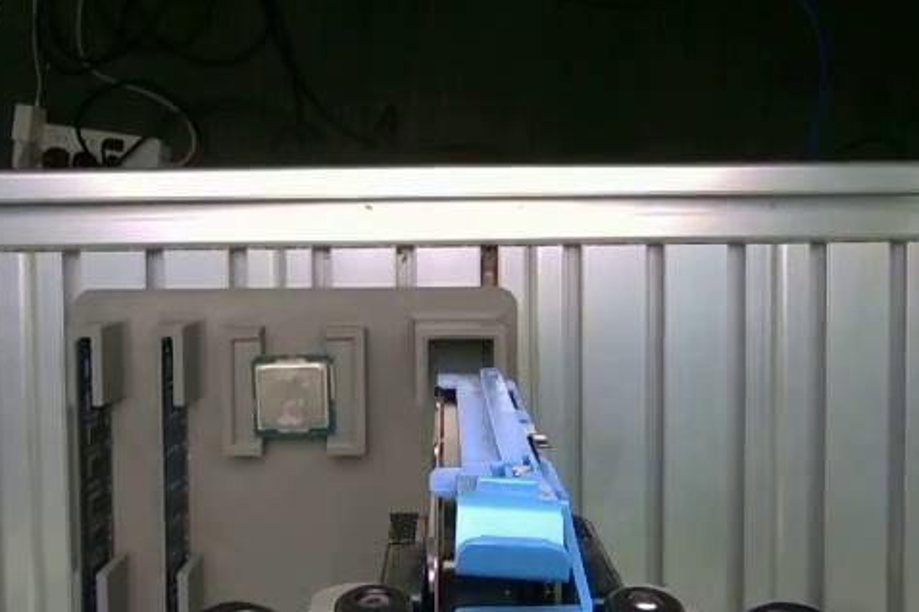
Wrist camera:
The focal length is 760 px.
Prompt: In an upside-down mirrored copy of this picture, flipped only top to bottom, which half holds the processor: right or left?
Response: left

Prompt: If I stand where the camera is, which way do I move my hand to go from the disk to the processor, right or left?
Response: left

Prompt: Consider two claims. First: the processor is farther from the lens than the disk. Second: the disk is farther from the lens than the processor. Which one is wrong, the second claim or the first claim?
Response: the second claim

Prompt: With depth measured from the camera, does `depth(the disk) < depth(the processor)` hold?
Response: yes

